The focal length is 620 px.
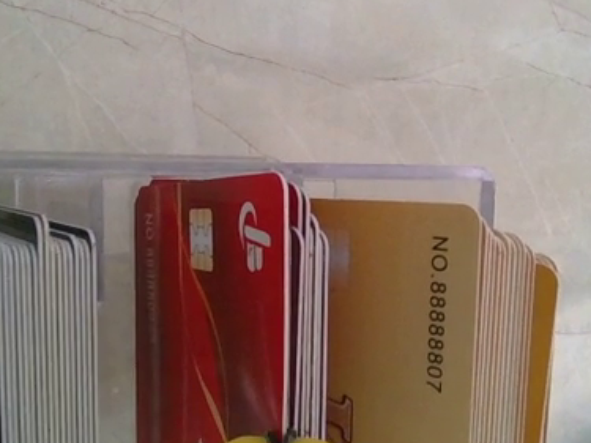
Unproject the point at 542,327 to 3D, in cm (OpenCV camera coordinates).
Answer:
(4.0, 1.7, 10.1)

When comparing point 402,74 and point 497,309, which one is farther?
point 402,74

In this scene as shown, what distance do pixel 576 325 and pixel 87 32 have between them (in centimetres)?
16.4

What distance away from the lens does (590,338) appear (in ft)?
0.642

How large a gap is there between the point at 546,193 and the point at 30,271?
0.149m

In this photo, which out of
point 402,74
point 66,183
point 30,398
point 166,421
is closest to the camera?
point 30,398

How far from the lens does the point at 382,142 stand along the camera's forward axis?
17.0 cm

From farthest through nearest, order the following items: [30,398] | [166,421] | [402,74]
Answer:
[402,74]
[166,421]
[30,398]

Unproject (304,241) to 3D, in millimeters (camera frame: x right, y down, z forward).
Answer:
(1, 3, 98)

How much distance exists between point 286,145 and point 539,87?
0.258ft

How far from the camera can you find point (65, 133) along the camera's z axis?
0.147 metres

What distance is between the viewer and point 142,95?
151mm

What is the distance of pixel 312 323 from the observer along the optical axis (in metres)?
0.100

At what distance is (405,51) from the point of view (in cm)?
17.0

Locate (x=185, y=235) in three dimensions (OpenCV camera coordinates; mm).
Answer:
(-21, 3, 117)

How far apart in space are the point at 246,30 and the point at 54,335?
0.095 metres

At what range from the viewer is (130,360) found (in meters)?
0.155

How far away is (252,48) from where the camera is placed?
0.158 meters

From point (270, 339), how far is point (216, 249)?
2.0 cm

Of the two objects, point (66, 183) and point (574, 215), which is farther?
point (574, 215)

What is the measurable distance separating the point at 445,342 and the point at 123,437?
0.096 metres

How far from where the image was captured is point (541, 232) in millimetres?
188
